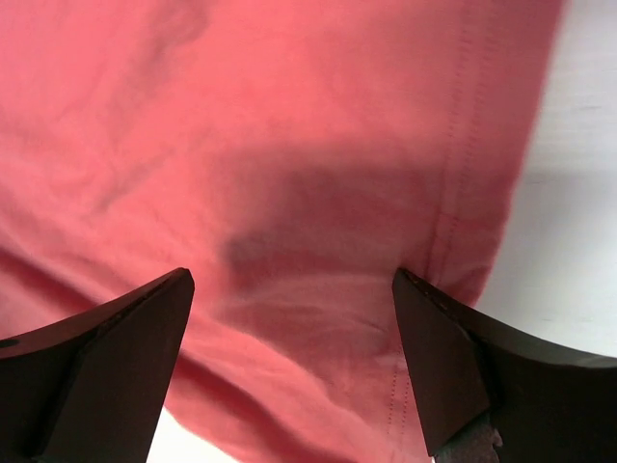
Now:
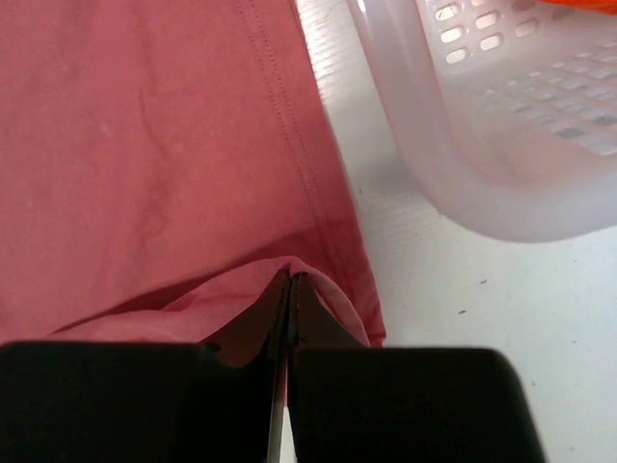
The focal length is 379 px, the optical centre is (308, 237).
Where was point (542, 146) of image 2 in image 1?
out of view
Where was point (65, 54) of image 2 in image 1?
out of view
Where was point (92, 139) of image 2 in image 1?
out of view
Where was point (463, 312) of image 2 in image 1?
out of view
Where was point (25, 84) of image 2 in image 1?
out of view
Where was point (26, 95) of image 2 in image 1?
out of view
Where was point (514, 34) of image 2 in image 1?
out of view
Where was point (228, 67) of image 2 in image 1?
out of view
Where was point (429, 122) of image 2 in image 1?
out of view
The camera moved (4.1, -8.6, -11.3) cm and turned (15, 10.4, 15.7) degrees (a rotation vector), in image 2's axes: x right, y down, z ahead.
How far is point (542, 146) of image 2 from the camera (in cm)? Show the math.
Same point in image 1: out of view, so can't triangulate
Depth ≈ 11.3 cm
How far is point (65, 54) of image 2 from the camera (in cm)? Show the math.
Same point in image 1: out of view, so can't triangulate
Depth ≈ 17.8 cm
